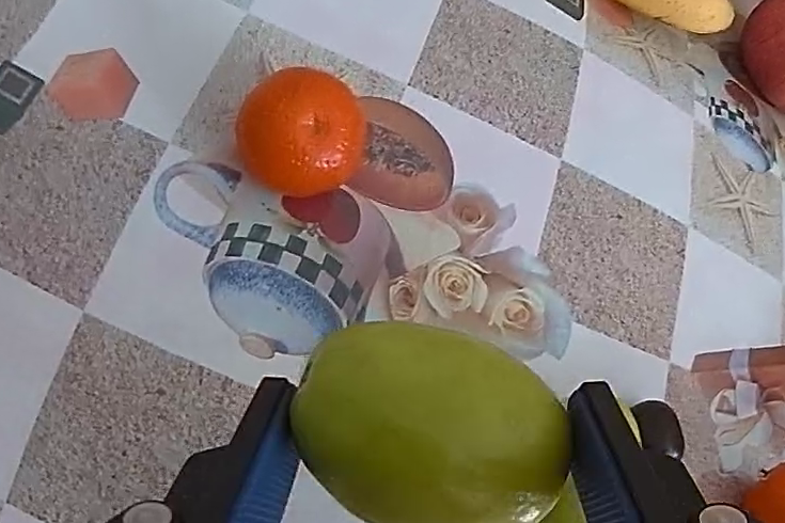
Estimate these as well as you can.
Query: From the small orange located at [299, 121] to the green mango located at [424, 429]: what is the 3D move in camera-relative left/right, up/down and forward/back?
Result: Right by 36 mm, down by 60 mm, back by 86 mm.
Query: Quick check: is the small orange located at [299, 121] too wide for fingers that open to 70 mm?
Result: No.
